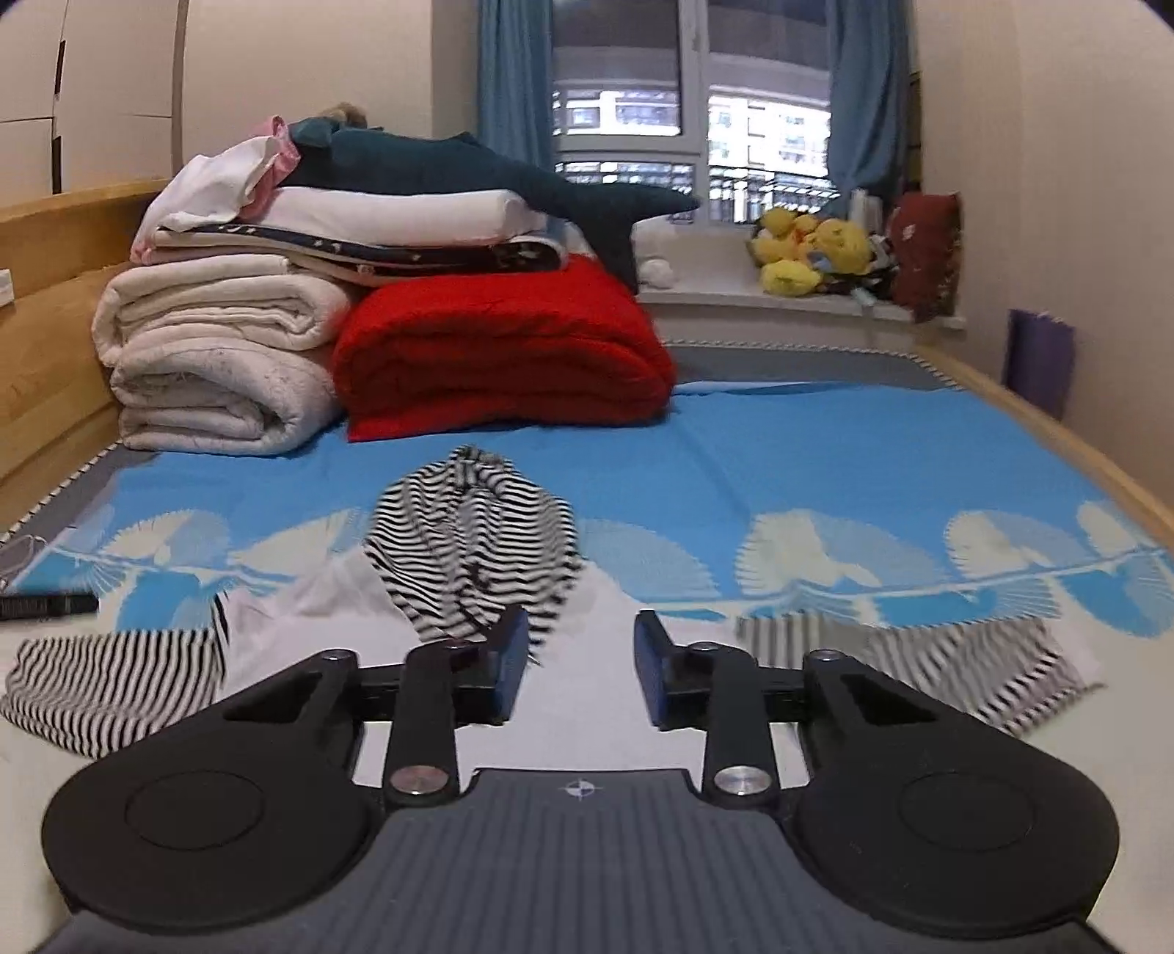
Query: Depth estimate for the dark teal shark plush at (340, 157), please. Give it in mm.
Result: Close to 859 millimetres.
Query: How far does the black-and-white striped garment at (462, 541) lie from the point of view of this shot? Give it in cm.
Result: 61.9 centimetres from the camera.
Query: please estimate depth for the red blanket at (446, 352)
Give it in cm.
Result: Looks like 83.1 centimetres.
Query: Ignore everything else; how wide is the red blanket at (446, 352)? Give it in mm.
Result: Somewhere near 246 millimetres.
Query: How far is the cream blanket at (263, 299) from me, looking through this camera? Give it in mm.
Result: I'd say 829 millimetres.
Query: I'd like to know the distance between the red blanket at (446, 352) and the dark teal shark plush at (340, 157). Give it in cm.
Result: 51.4 centimetres or so.
